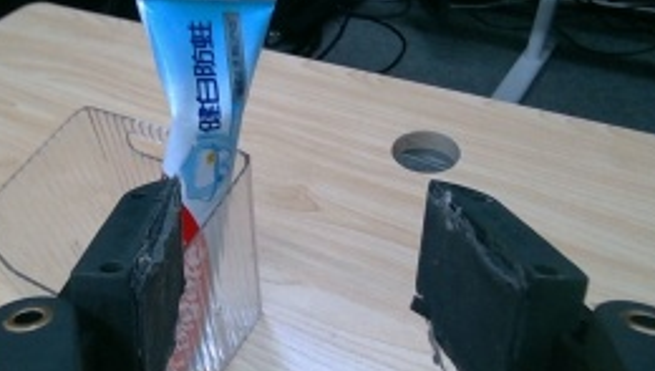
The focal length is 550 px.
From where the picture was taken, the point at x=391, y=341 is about 308 mm away.
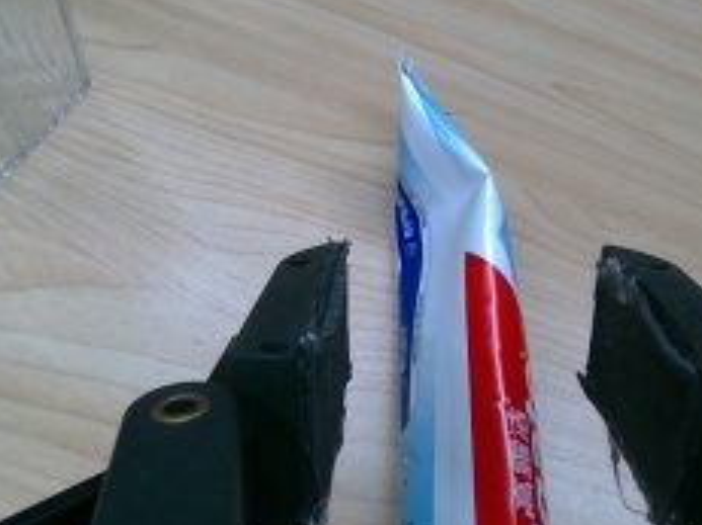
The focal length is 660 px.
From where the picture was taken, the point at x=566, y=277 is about 227 mm away.
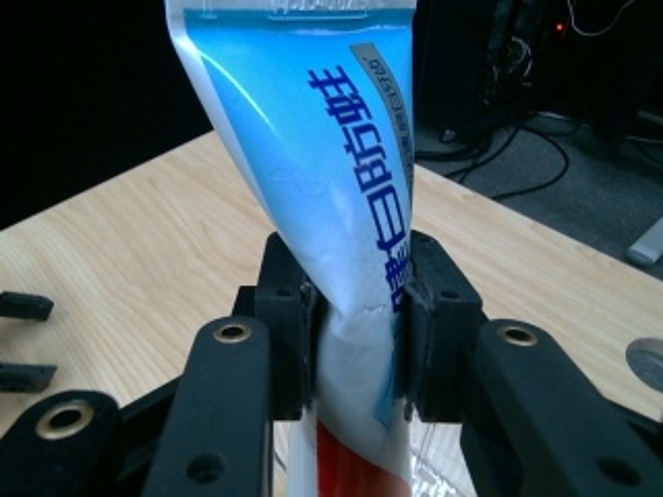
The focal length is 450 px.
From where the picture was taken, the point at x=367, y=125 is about 76 mm away.
